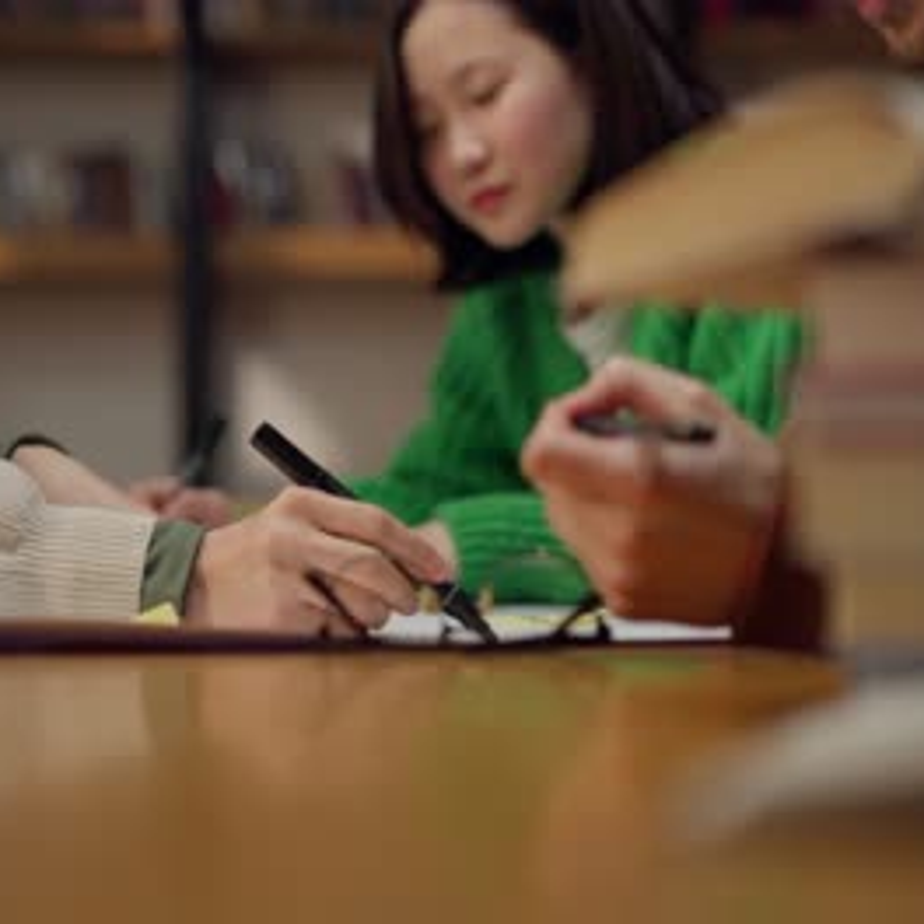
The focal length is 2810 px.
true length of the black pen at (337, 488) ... 135 millimetres
